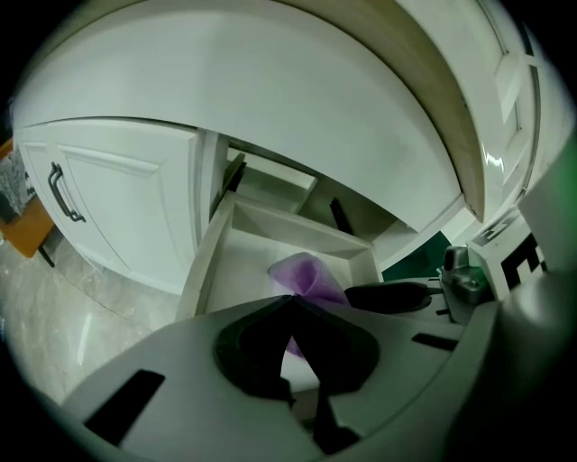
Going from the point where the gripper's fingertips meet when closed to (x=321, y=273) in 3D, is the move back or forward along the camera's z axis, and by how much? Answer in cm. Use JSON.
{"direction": "forward", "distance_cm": 2.7}

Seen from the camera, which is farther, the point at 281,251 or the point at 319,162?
the point at 281,251

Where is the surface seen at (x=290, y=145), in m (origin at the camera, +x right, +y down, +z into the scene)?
(0.000, -0.057, 0.084)

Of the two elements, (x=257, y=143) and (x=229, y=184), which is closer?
(x=257, y=143)

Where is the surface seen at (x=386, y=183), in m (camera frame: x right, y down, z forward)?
(0.088, -0.042, 0.107)

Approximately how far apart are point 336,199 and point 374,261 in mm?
236

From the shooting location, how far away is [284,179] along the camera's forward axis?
563 mm

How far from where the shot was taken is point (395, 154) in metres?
0.086

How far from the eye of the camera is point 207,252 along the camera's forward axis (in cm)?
10.5

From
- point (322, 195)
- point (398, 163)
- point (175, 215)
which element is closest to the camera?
point (398, 163)

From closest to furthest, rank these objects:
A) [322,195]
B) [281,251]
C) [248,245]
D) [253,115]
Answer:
1. [253,115]
2. [248,245]
3. [281,251]
4. [322,195]

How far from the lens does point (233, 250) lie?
0.174 metres

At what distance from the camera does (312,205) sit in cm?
54.2

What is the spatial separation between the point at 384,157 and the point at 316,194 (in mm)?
448

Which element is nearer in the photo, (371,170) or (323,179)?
(371,170)

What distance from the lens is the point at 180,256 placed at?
6.92 inches

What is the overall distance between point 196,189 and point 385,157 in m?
0.164

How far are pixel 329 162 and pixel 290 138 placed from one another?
3.4 cm

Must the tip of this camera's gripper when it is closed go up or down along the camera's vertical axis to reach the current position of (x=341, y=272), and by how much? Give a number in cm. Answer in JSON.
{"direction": "down", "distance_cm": 2.7}

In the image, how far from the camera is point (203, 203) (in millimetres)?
127

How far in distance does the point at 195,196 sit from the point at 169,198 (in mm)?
28

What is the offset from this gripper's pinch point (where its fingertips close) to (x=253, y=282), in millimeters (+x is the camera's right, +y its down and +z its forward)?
(-55, 15, 54)

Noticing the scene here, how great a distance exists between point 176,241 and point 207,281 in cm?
9.1

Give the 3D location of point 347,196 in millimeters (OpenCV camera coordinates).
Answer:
(158, -93, 357)

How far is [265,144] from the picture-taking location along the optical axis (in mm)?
83

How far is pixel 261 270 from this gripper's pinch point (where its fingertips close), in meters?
0.083

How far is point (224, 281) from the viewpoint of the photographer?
5.83 inches
